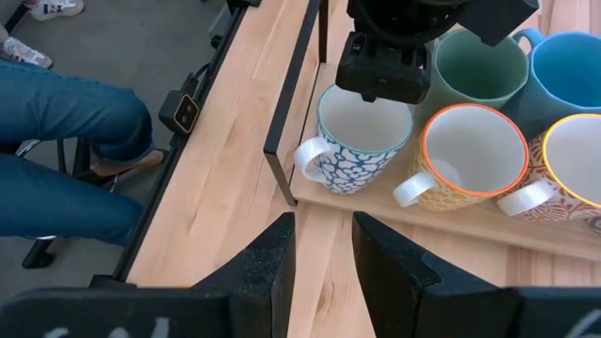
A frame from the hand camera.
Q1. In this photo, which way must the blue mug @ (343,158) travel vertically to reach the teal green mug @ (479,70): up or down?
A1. Up.

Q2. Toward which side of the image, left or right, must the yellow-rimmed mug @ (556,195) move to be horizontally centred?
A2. Left.

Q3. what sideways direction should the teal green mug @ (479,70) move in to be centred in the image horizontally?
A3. Left.

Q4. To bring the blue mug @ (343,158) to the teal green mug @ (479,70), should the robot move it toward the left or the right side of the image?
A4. Right.

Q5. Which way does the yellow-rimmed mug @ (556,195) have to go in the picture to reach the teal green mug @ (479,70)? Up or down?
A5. Up.

